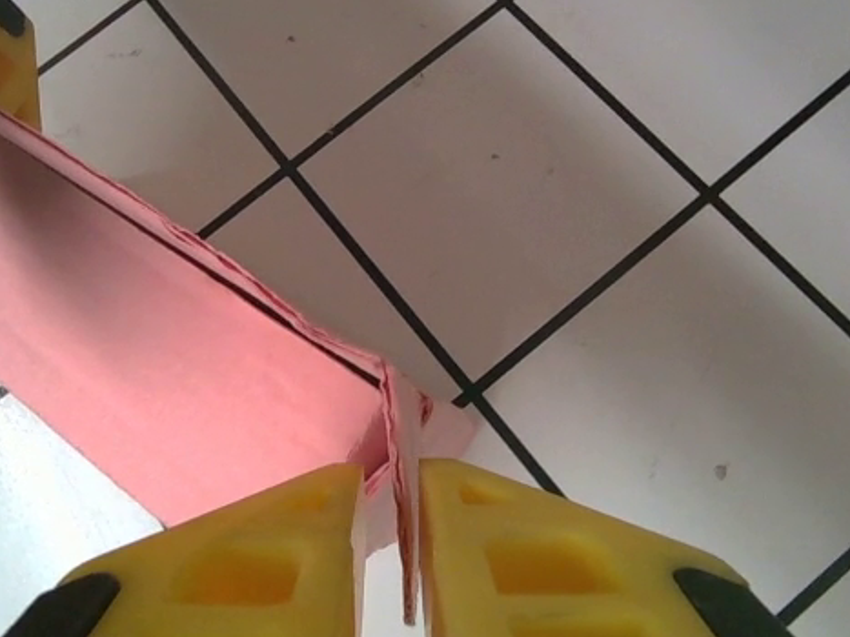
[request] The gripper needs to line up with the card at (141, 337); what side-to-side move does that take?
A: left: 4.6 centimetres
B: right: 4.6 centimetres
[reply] A
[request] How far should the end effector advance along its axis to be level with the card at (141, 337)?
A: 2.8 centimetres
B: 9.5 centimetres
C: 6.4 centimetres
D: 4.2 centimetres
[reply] D
